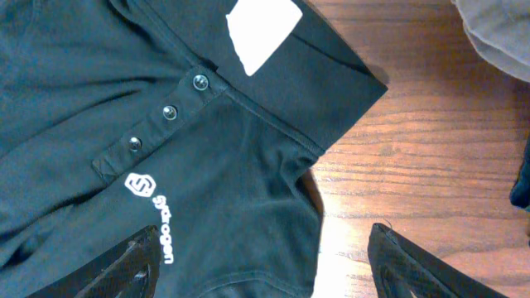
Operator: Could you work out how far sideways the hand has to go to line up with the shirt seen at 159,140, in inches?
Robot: 3.4 inches to the left
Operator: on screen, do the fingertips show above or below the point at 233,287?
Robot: above
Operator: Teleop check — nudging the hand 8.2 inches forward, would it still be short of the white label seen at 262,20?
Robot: nope
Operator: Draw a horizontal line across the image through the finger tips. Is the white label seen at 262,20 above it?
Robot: yep
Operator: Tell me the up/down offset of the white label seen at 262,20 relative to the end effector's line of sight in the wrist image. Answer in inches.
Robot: 2.9 inches up
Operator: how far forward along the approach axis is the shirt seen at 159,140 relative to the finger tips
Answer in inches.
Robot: 5.3 inches
